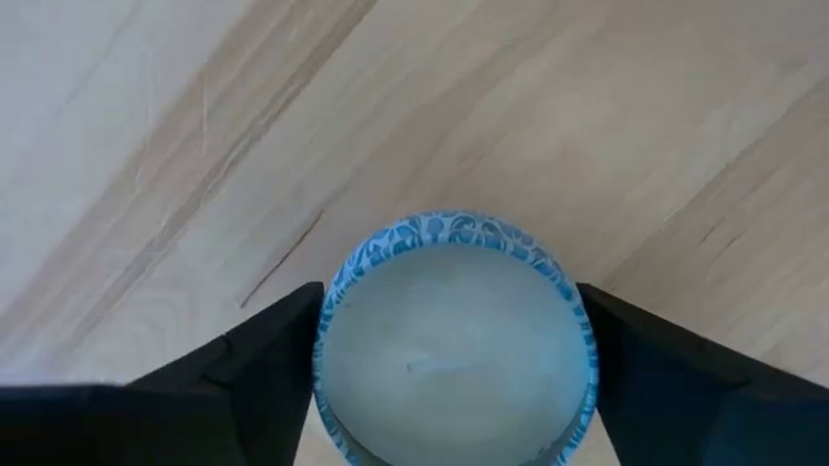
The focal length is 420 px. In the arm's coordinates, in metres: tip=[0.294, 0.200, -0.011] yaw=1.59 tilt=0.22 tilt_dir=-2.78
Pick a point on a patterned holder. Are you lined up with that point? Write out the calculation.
Patterned holder: pixel (442, 227)
Going straight down, the gripper lands at: (452, 302)
Error right in the picture: about -0.003 m
Error up in the picture: about 0.024 m
Picture right, in the arm's axes = (cos(yaw), sin(yaw)) = (cos(1.59), sin(1.59)) = (-0.019, 1.000)
Picture up, in the arm's axes = (-sin(yaw), cos(yaw)) = (-1.000, -0.019)
Move = error right * picture right + error up * picture up = -0.003 * (-0.019, 1.000) + 0.024 * (-1.000, -0.019) = (-0.024, -0.003) m
Goal = tip + move = (0.294, 0.200) + (-0.024, -0.003) = (0.270, 0.197) m
Distance to move = sqrt((-0.024)^2 + (-0.003)^2) = 0.024 m
Lined up (within 0.02 m)? 0.024 >= 0.02, so no
